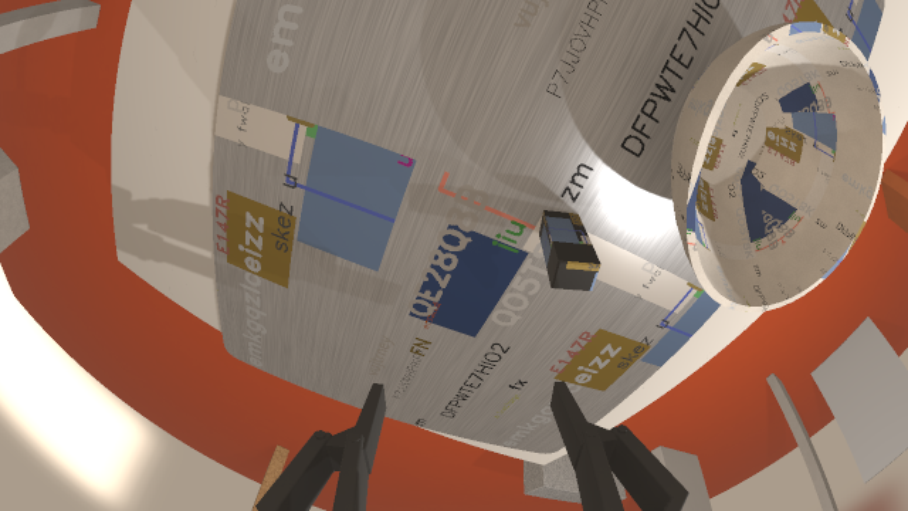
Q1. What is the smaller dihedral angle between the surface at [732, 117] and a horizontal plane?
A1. 0°.

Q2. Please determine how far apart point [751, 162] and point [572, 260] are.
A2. 13.7 centimetres.

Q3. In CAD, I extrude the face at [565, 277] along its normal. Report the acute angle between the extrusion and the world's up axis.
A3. 0°.

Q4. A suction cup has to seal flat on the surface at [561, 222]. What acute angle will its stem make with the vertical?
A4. 90°.

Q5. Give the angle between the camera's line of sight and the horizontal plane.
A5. 56°.

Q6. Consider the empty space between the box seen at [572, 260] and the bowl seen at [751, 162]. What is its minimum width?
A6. 3.8 centimetres.

